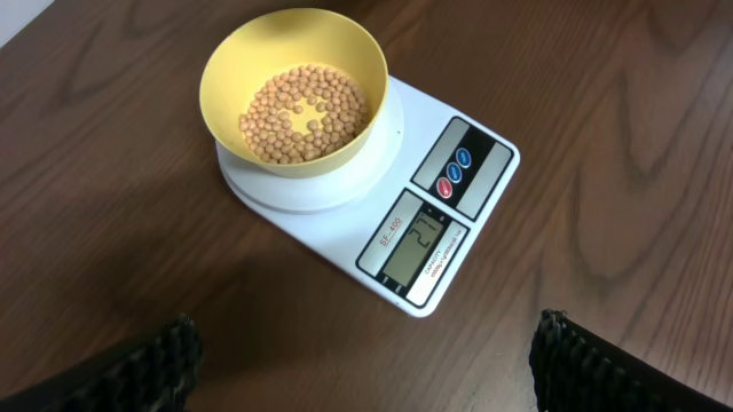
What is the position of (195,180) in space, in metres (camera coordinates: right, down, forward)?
(-0.142, -0.021, 0.303)

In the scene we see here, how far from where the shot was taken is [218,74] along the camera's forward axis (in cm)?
24.5

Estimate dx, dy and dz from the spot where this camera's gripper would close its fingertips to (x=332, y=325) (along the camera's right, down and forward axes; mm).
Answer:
(-25, 49, 163)

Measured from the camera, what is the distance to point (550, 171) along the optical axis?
29.4 cm

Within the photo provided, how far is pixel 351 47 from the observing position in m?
0.26

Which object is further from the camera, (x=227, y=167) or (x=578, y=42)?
(x=578, y=42)

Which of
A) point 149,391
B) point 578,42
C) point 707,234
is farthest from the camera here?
point 578,42

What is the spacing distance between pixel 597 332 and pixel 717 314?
0.08 metres

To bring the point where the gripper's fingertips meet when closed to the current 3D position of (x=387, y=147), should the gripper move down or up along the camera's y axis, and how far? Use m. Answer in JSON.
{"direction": "up", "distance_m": 0.076}

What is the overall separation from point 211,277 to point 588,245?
27.9 cm

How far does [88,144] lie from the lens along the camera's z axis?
319 mm

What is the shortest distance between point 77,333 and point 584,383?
31.9cm

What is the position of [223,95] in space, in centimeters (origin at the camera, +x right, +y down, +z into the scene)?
(-9.8, -7.5, 25.0)

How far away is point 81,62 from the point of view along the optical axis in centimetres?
35.3

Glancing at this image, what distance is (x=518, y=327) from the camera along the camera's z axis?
253 mm

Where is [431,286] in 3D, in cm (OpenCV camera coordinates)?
(4.2, 5.4, 25.0)

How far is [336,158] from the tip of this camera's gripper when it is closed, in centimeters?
14.6

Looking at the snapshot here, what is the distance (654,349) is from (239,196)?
303mm

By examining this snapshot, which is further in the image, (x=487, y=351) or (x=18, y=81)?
(x=18, y=81)

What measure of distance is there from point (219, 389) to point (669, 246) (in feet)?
1.09

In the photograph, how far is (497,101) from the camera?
31.9cm

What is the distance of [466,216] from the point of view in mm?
267

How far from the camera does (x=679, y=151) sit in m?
0.30

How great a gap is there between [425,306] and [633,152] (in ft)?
0.70

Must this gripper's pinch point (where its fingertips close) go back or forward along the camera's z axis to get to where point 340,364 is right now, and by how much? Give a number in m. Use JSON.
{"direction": "forward", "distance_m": 0.154}

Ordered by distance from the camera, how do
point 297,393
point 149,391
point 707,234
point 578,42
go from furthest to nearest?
1. point 578,42
2. point 707,234
3. point 297,393
4. point 149,391

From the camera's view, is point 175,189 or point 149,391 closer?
point 149,391
